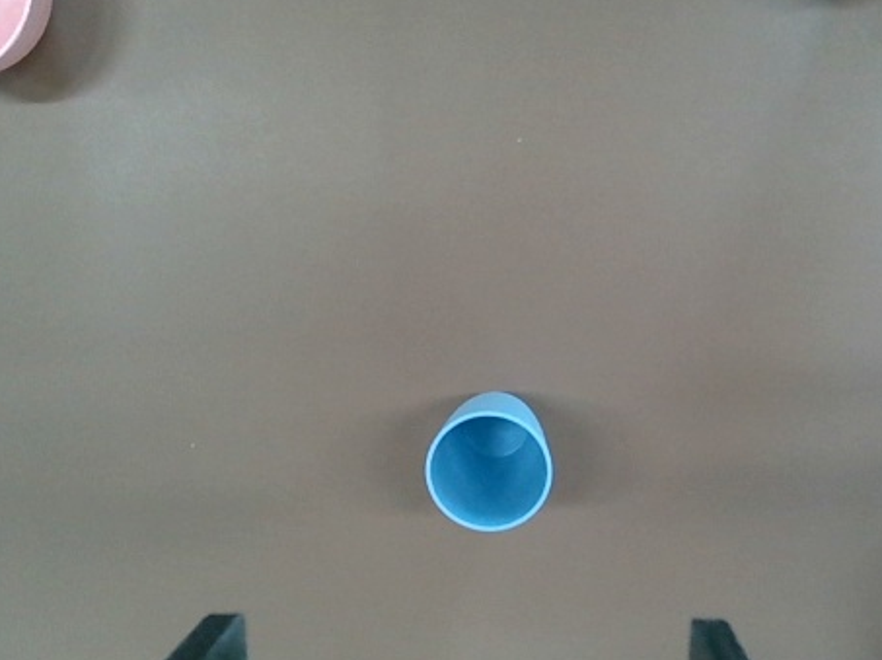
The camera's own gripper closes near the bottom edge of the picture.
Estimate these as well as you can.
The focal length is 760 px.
> how much further does the gripper need to advance to be level with the blue cup at pixel 487,466
In cm, please.
38.9 cm.
> Within 5 cm, is the end effector aimed at the blue cup at pixel 487,466?
No
